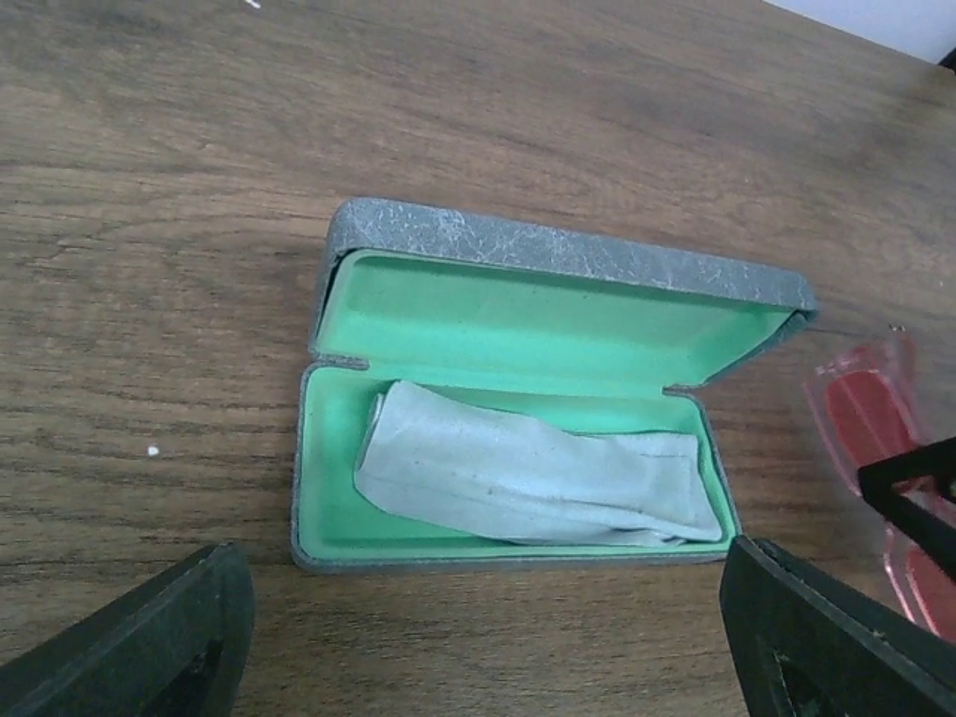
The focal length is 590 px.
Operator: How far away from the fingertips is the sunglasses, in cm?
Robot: around 23.8 cm
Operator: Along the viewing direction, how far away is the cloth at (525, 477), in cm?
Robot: around 20.5 cm
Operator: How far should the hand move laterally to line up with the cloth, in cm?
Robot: right 1.4 cm
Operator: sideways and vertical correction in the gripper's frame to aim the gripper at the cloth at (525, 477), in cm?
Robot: right 1.4 cm and down 5.1 cm
